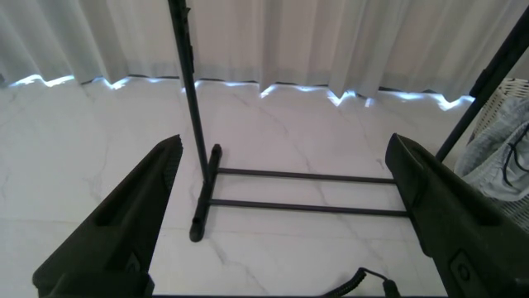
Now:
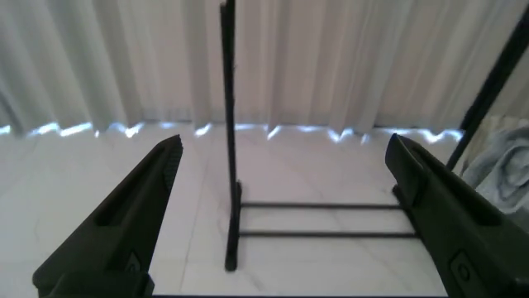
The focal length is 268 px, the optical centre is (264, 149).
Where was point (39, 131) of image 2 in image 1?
[20, 82]
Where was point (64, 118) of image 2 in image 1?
[45, 71]
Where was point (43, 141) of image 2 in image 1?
[24, 93]
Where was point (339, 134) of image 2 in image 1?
[339, 97]
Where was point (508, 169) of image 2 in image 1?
[519, 148]
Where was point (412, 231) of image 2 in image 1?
[401, 209]
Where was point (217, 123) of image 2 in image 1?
[208, 80]
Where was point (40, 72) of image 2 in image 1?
[10, 17]
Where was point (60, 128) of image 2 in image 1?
[42, 80]
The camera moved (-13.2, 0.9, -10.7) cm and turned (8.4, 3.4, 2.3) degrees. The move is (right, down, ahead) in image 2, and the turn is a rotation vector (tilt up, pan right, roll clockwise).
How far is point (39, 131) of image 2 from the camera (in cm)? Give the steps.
Same point in image 1: (20, 82)
Lens distortion: small
Corrected for the turn = (20, 82) rotated by (-8.4, -3.4, -2.3) degrees = (-6, 130)
Disparity in x = -6 − 39 = -45 px
Pixels from centre = -6 − 264 = -270 px
Depth = (focal length × move right − pixels from centre × move ahead) / disparity = (268 × (-13.2) − (-270) × (-10.7)) / (-45) = (-3537.6 − 2889) / (-45) = -6426.6 / (-45) = 142.8 cm
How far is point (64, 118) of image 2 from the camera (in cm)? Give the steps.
Same point in image 1: (45, 71)
Lens distortion: small
Corrected for the turn = (45, 71) rotated by (-8.4, -3.4, -2.3) degrees = (22, 118)
Disparity in x = 22 − 64 = -42 px
Pixels from centre = 22 − 264 = -242 px
Depth = (focal length × move right − pixels from centre × move ahead) / disparity = (268 × (-13.2) − (-242) × (-10.7)) / (-42) = (-3537.6 − 2589.4) / (-42) = -6127 / (-42) = 145.9 cm
